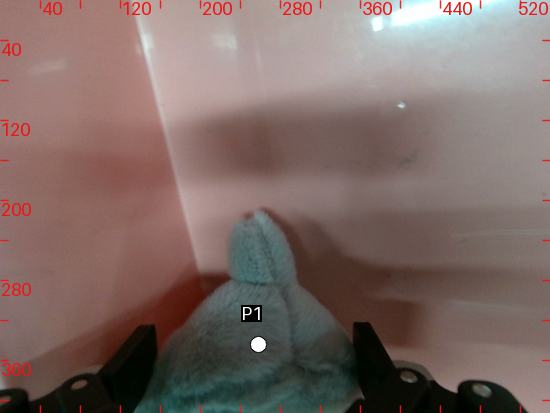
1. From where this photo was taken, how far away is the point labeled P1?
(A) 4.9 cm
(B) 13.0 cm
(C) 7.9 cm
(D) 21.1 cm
(B)
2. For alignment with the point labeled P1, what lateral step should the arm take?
Right by 0.3 cm.
